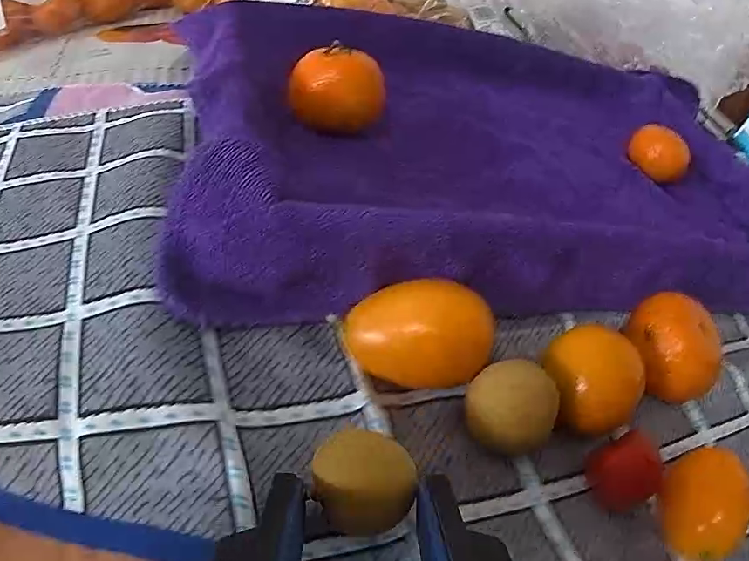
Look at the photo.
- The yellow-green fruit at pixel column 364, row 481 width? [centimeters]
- Best guess: 2.3 centimeters.
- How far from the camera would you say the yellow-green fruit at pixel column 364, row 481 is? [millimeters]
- About 111 millimeters.
